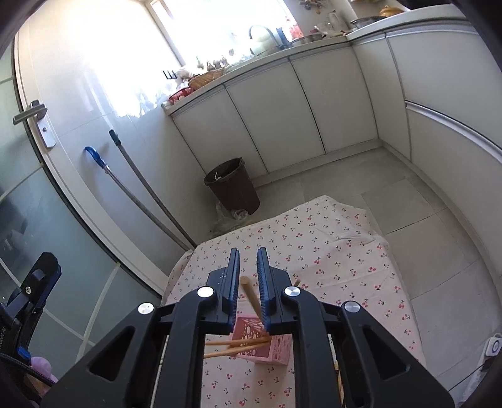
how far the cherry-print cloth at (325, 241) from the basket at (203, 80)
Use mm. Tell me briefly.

~1171 mm

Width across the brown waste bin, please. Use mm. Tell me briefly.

Somewhere near 219 mm.

